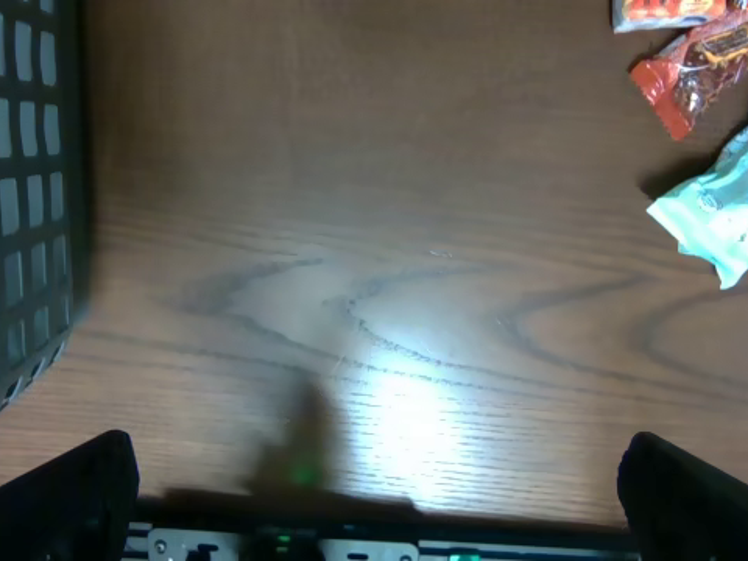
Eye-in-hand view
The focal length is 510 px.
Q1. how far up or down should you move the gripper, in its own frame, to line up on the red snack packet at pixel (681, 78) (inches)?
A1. Jog 2.0 inches up.

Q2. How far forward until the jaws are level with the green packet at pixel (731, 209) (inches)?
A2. Close to 8.5 inches.

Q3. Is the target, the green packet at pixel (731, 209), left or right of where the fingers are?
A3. The answer is right.

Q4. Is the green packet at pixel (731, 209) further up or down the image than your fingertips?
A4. In the image, the green packet at pixel (731, 209) appears further up.

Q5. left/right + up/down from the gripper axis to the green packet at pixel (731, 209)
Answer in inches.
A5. You'd move 8.3 inches to the right and 0.8 inches down.

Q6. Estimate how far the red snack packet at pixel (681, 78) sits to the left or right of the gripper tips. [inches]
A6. 7.1 inches to the right or so.

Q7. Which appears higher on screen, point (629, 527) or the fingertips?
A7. In the image, the fingertips appear higher than point (629, 527).

